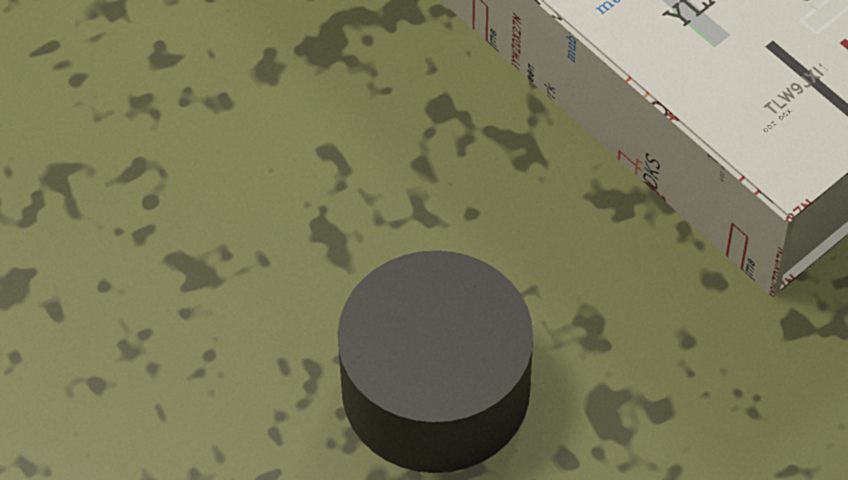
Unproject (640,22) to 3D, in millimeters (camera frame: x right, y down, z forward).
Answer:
(45, -45, 563)

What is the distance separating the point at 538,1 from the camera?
1.863 ft

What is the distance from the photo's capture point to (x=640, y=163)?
0.575m

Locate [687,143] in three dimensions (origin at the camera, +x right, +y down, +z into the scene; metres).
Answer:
(0.053, -0.020, 0.553)

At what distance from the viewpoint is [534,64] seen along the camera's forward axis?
0.587 metres

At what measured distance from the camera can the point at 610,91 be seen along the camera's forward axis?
56.6 cm

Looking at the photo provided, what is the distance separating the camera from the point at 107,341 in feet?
1.841

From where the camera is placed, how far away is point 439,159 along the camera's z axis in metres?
0.583

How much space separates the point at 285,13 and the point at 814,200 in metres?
0.132

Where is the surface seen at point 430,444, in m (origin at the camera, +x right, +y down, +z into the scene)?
(0.001, 0.040, 0.534)

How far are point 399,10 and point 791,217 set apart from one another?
0.365ft

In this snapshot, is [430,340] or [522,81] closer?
[430,340]

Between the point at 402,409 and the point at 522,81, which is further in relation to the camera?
the point at 522,81

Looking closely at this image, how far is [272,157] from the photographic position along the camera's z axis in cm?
58.4

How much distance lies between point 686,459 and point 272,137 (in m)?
0.115

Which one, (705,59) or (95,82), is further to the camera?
(95,82)

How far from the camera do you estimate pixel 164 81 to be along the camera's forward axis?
594 mm

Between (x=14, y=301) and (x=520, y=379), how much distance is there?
111mm

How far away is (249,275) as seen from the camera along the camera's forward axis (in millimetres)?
569

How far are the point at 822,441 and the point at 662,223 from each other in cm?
5.9

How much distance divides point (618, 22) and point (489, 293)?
2.61 inches
